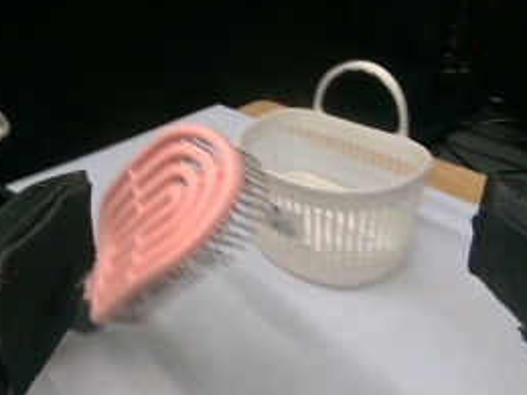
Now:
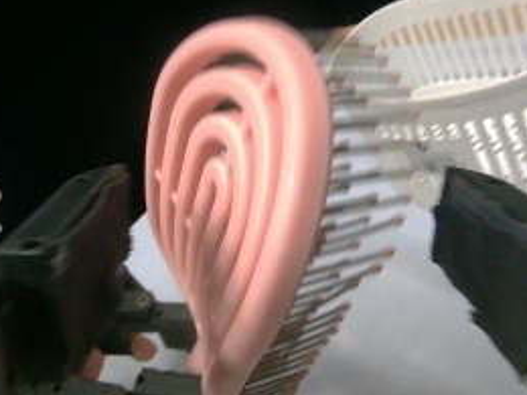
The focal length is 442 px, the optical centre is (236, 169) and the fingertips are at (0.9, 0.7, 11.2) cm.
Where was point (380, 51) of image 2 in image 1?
[282, 132]
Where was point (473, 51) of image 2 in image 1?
[335, 161]
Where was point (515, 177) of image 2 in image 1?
[320, 251]
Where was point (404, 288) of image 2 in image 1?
[225, 299]
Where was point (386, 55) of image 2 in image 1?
[284, 137]
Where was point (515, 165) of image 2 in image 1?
[322, 243]
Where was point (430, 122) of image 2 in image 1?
[287, 196]
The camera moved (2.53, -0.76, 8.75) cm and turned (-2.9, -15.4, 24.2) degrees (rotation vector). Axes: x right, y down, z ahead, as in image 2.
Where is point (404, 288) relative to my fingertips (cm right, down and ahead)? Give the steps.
In image 1: (225, 299)
Lens distortion: small
Corrected for the turn = (225, 299) rotated by (2.9, 15.4, -24.2) degrees = (394, 248)
Shift in y = 248 - 288 = -40 px
Pixels from centre = 248 - 169 = 79 px
Depth = (focal length · move down - pixels from centre · move ahead) / shift = (442 · (-0.76) - 79 · 8.75) / (-40) = (-335.92 - 691.25) / (-40) = -1027.17 / (-40) = 25.7 cm
Right of the camera = (x - centre x) · depth / focal length = (404 - 236) · 25.7 / 442 = 9.8 cm
Down from the camera = (y - centre y) · depth / focal length = (288 - 169) · 25.7 / 442 = 6.9 cm
Offset = (right, down, depth) - fingertips = (9.8, 6.9, 25.7) - (0.9, 0.7, 11.2) = (8.9, 6.2, 14.5) cm
Between the fingers? no
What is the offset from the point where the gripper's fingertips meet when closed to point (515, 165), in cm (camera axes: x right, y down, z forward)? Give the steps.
In image 1: (322, 243)
Lens distortion: too large to triangulate
Estimated depth ≈ 21.5 cm
Right of the camera = (x - centre x) · depth / focal length = (515 - 236) · 21.5 / 442 = 13.6 cm
Down from the camera = (y - centre y) · depth / focal length = (165 - 169) · 21.5 / 442 = -0.2 cm
Offset = (right, down, depth) - fingertips = (13.6, -0.2, 21.5) - (0.9, 0.7, 11.2) = (12.7, -0.9, 10.3) cm
Between the fingers? no
